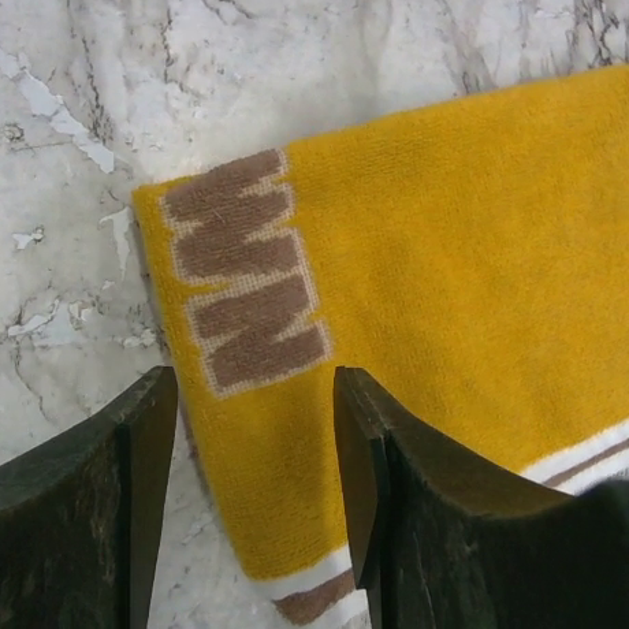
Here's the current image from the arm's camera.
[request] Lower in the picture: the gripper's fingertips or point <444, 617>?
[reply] point <444, 617>
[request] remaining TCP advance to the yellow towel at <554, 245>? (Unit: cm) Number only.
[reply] 5.4
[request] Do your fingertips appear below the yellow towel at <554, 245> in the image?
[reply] yes
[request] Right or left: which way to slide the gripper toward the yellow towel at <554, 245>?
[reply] right
